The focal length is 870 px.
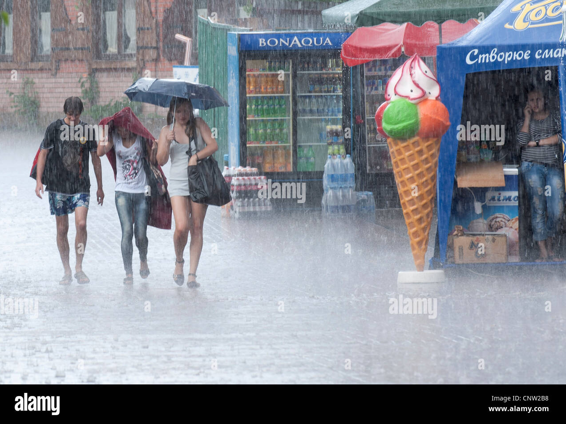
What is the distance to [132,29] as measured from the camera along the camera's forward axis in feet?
112

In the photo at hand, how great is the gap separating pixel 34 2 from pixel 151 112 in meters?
6.99

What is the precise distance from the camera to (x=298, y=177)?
51.2ft

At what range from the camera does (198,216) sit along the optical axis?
28.5 ft

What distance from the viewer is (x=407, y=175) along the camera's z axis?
29.1ft

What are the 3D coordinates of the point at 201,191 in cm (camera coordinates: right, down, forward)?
(-79, -20, 853)

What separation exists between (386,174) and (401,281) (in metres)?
6.67

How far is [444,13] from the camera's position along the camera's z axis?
47.9 ft

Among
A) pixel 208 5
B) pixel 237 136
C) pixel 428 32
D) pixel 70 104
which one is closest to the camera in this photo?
pixel 70 104

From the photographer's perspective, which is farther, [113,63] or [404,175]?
[113,63]

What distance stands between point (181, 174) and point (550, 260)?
4074mm

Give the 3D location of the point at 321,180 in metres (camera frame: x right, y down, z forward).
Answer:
(0.70, -0.56, 15.63)

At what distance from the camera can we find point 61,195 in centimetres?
882

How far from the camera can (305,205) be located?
15383 mm

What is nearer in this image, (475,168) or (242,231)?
(475,168)

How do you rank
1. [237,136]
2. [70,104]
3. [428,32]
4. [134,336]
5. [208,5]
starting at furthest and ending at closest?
[208,5], [237,136], [428,32], [70,104], [134,336]

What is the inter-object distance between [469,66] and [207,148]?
2788mm

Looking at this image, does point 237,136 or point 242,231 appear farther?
point 237,136

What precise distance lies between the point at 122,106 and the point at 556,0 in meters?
25.5

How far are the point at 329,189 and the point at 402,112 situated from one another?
602 centimetres

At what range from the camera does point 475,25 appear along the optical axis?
13.1m

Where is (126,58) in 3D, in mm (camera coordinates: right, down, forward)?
(-6050, -5930, 33678)

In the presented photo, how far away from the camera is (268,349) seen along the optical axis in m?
6.43
